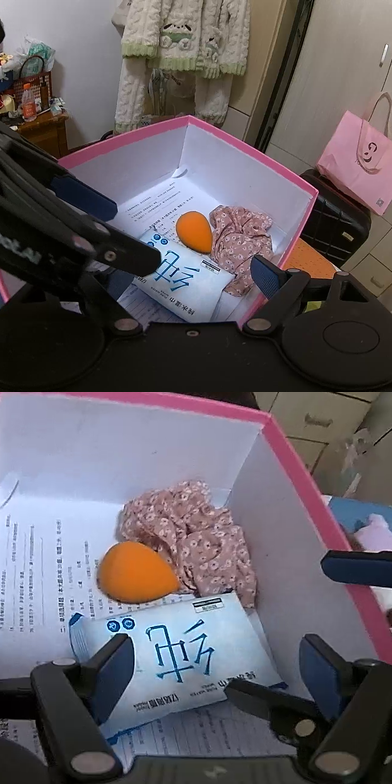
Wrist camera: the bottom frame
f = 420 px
### Looking at this photo, what's the depth of the floral cloth at (x=193, y=536)? No need to be exact. Say it as you would aloud.
Twelve inches

### Does the width of the orange sponge at (x=135, y=573) exceed 0.9 inches? Write 1 for yes and 0 for no.
1

### Estimate depth: the wipes pack at (x=178, y=653). No need to be exact. Say it as you would aloud.
Ten inches

